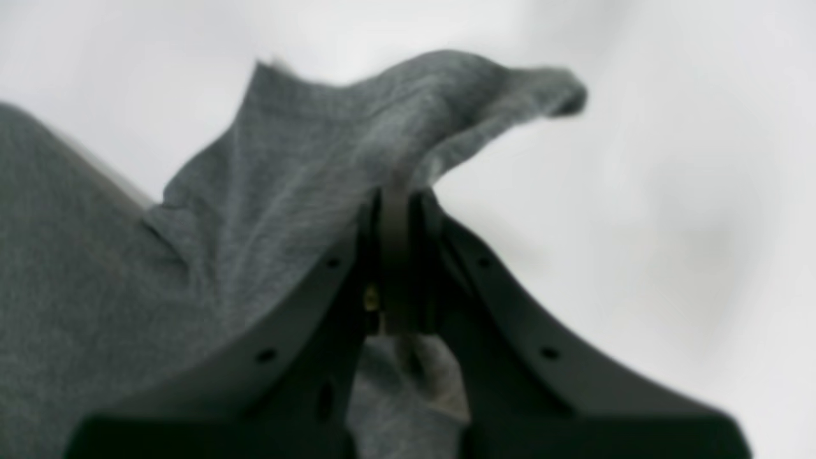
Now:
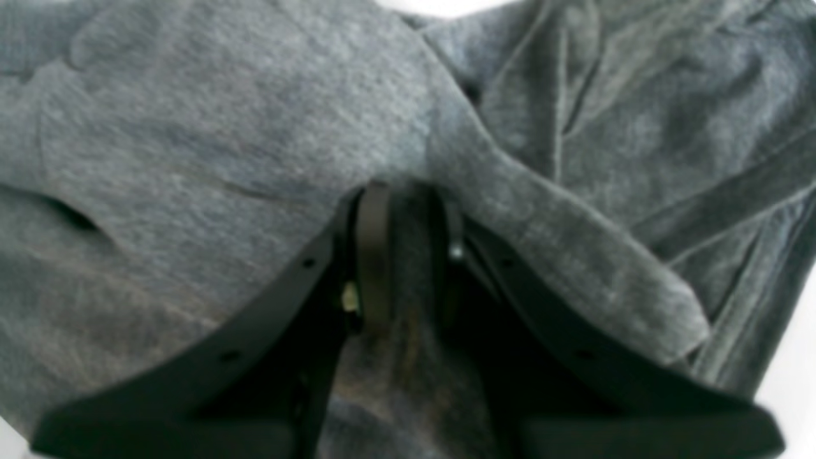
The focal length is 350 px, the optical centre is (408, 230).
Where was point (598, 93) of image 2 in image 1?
out of view
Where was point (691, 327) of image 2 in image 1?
out of view
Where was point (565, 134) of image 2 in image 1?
out of view
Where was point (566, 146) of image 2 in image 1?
out of view
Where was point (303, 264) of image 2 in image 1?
on the gripper
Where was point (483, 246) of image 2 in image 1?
on the gripper
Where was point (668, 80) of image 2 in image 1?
out of view
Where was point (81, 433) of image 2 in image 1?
on the gripper
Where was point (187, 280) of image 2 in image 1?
out of view
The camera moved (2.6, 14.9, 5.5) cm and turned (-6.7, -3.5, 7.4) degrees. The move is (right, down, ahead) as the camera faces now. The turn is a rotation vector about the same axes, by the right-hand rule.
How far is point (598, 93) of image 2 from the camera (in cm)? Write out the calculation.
Same point in image 1: out of view, so can't triangulate
Depth ≈ 9.9 cm
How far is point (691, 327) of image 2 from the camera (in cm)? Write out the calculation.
Same point in image 1: out of view, so can't triangulate
Depth ≈ 9.1 cm
